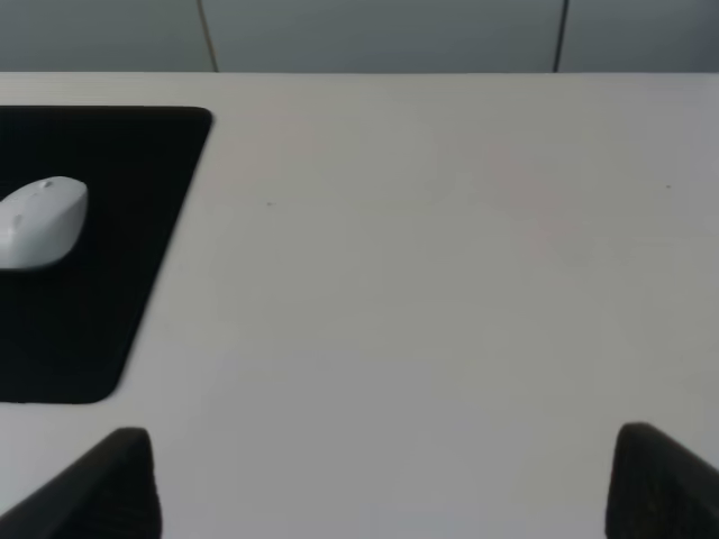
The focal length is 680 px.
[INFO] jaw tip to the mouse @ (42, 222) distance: 44.8 centimetres
